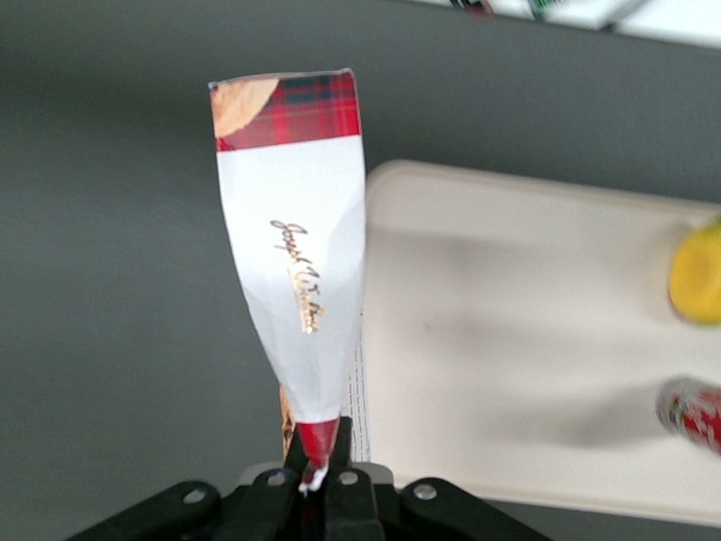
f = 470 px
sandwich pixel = not visible
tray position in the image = (510,351)
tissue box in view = false
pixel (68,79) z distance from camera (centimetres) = 37.8
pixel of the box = (293,253)
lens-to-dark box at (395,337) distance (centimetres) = no dark box in view
